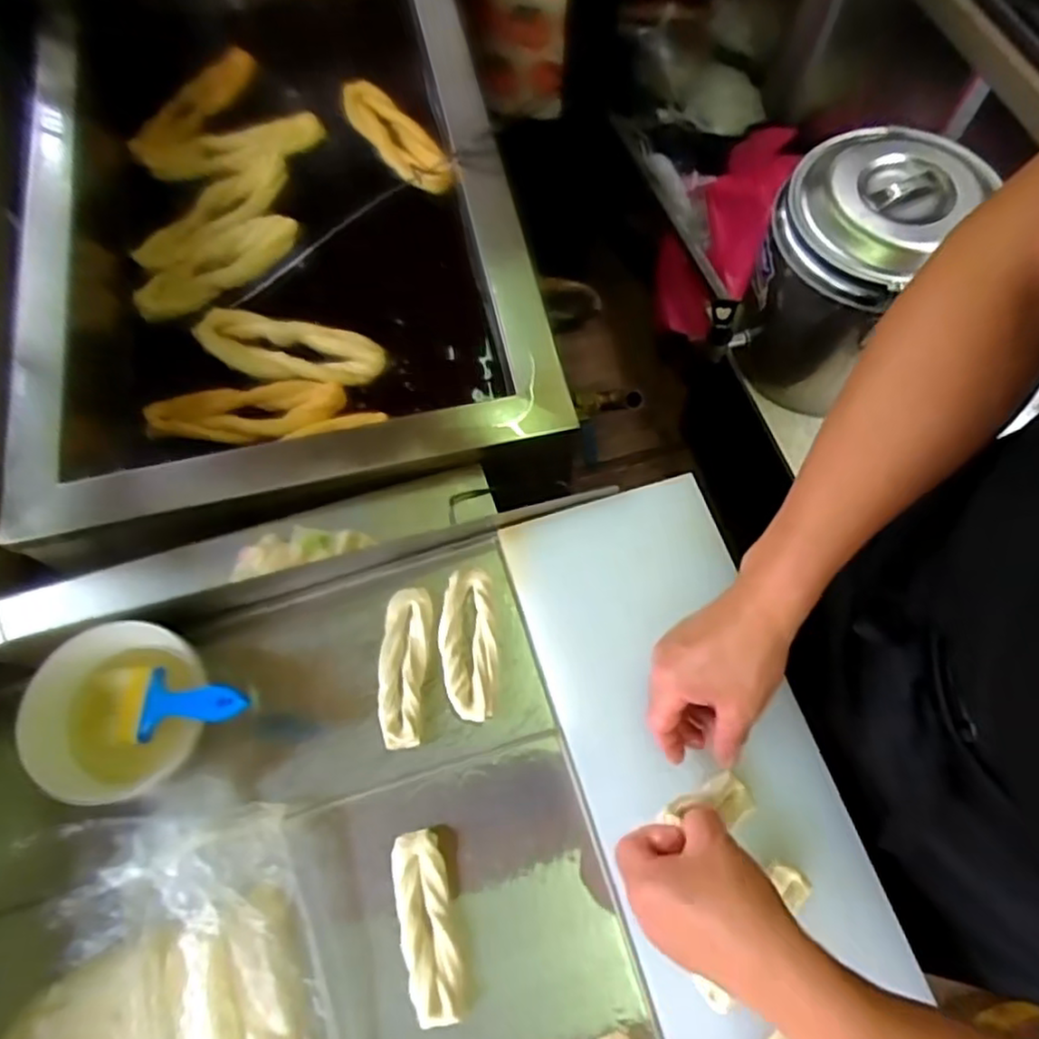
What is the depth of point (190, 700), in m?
0.506
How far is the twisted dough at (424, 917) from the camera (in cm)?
51.2
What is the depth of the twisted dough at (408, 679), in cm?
57.2
